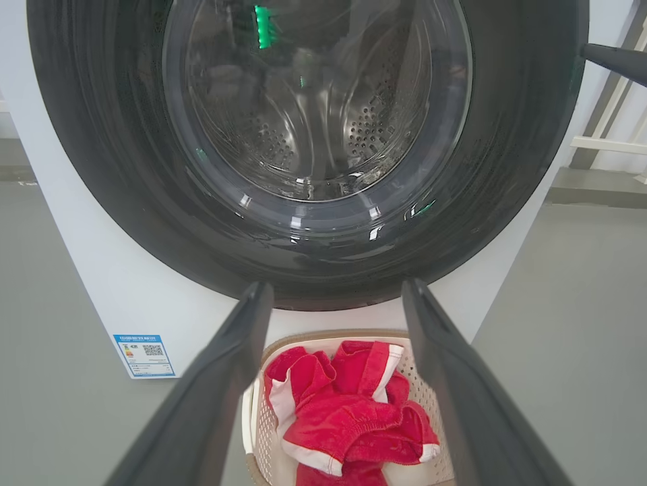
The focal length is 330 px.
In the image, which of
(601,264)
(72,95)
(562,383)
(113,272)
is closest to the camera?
(72,95)

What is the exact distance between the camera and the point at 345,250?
1.378 ft

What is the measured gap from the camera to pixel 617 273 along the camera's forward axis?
0.974m

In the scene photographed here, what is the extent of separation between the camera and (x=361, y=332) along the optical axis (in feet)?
1.741

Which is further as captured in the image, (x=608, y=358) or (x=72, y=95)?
(x=608, y=358)

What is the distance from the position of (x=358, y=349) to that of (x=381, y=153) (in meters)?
0.309

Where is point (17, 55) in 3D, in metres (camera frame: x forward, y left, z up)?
(0.299, 0.275, 0.170)

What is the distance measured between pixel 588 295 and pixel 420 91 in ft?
2.915

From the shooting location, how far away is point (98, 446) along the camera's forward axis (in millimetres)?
495

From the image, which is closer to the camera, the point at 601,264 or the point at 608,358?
the point at 608,358

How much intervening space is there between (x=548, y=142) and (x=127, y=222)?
1.490 feet

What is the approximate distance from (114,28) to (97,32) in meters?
0.014

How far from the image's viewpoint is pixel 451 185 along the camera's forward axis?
1.236 ft

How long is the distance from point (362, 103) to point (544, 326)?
73.0 cm

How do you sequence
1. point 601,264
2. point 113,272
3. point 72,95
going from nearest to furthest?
point 72,95, point 113,272, point 601,264

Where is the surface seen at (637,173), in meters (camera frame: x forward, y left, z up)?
(1.546, -1.574, 0.355)

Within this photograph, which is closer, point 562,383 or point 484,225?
point 484,225

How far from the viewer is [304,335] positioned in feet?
1.692

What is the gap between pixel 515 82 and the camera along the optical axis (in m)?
0.310

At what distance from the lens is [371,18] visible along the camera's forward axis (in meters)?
0.315

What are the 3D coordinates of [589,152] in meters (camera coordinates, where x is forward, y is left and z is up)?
(1.544, -1.304, 0.447)

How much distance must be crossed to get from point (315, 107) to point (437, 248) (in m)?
0.221

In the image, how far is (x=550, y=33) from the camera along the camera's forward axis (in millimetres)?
281
